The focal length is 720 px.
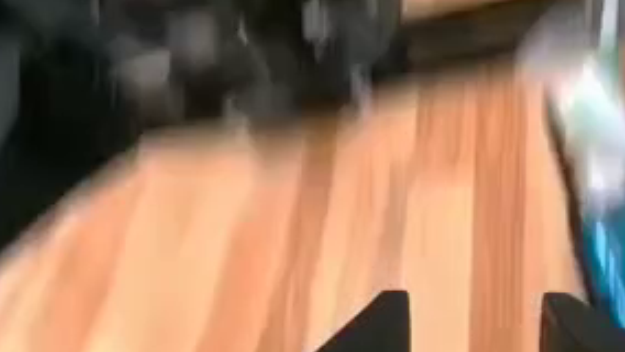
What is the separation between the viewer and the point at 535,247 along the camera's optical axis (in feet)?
1.307

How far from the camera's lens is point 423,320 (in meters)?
0.397

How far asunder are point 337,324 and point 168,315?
0.422 ft

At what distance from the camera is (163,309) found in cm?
49.6

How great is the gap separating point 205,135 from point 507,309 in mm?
330

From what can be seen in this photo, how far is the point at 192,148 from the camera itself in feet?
2.030

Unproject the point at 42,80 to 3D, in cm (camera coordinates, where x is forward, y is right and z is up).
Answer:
(24.7, -8.7, 3.1)

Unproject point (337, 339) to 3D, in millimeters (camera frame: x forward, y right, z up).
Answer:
(87, 3, -20)

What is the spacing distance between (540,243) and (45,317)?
35.9cm

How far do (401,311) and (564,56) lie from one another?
17.49 inches

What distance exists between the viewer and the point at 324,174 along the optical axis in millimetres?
522

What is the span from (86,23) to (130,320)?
28.6cm

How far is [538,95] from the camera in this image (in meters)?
0.485

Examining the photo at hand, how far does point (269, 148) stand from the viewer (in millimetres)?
573

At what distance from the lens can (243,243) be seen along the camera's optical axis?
50.9 centimetres

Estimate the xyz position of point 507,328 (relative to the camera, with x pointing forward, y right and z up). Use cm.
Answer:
(37.0, 10.5, -8.2)

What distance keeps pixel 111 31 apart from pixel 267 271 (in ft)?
0.803

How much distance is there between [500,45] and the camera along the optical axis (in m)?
0.527
